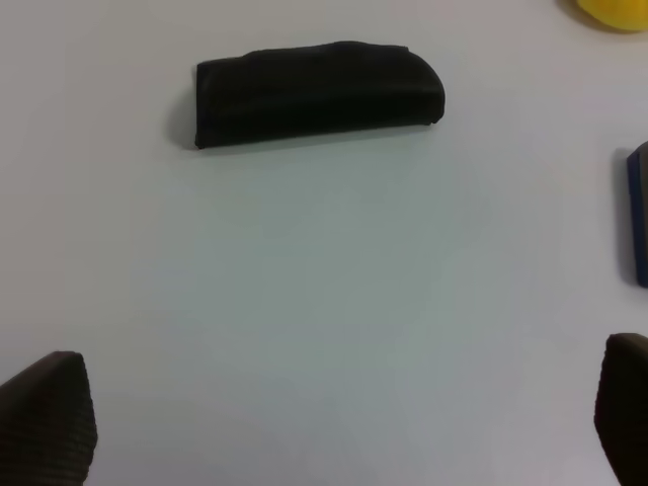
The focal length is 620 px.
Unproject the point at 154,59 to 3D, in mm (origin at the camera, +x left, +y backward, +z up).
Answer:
(125, -451, 134)

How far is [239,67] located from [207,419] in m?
0.23

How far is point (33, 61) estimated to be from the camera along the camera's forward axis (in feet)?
1.43

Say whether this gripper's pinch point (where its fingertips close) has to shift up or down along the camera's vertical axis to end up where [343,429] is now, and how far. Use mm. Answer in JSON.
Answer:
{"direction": "down", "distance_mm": 83}

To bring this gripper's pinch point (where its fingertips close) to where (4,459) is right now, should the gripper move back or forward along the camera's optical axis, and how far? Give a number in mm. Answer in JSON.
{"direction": "back", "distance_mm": 29}

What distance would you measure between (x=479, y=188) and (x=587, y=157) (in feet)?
0.31

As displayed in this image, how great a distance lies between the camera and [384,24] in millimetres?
494

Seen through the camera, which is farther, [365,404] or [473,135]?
[473,135]

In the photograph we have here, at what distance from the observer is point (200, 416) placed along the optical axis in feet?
1.19

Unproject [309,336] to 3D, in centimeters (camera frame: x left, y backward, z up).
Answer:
(1.1, -39.0, -5.9)

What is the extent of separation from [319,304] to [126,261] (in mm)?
125

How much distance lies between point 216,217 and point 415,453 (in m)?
0.20

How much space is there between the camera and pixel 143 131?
1.404 ft

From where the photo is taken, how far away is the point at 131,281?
38.8 centimetres

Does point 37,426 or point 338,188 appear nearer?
point 37,426

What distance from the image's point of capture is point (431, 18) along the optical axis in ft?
1.65

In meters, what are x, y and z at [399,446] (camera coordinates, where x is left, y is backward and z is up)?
(-0.043, -0.372, -0.121)

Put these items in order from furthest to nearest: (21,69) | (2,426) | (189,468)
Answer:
(21,69) → (189,468) → (2,426)

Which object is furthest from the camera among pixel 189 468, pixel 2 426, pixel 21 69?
pixel 21 69

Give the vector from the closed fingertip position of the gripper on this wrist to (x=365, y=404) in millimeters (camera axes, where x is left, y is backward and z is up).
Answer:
(-20, -259, -70)

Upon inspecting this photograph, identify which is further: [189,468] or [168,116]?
[168,116]

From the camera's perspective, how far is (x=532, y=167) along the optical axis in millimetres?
463

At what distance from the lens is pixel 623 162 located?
0.48 m

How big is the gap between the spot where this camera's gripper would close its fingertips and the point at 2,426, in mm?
59

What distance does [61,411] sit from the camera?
4.21 inches

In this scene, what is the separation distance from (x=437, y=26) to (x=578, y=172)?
16.1 cm

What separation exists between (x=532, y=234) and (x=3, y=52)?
392 mm
